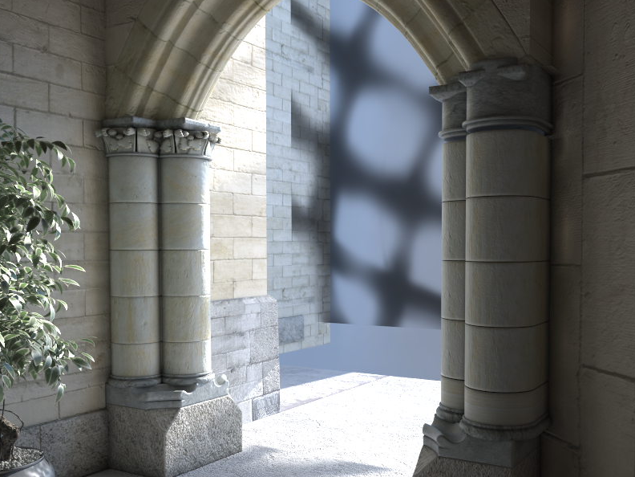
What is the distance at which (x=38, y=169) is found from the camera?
2940 mm

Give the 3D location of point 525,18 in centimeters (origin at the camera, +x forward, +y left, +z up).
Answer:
(247, -72, 76)

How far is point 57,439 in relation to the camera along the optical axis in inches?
130

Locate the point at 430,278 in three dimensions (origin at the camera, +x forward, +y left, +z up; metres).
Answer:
(4.67, -0.75, -0.26)

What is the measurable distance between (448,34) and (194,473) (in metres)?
2.34

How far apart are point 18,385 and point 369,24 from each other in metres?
3.22

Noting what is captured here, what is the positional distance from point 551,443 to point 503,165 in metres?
1.09

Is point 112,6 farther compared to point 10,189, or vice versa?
point 112,6

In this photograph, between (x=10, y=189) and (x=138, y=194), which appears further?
(x=138, y=194)

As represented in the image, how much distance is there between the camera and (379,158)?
4.89 meters

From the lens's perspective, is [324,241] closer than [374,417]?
No

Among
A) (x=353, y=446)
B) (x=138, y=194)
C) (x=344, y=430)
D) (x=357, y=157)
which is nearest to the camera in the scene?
(x=138, y=194)

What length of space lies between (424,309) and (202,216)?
5.83ft

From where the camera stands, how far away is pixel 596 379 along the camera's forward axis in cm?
239

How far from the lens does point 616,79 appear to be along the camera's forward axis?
91.3 inches

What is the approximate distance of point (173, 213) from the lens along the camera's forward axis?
3.56 meters

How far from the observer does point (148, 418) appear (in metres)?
3.40

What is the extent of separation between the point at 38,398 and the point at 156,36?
5.76 ft

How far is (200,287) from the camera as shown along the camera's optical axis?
11.8 ft

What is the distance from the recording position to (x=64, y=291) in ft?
11.1

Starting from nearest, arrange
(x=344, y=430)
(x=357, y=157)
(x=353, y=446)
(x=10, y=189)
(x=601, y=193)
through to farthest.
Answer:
(x=601, y=193), (x=10, y=189), (x=353, y=446), (x=344, y=430), (x=357, y=157)

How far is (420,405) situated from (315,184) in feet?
5.73

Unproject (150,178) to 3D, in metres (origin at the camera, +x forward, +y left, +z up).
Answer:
(3.55, 0.82, 0.29)
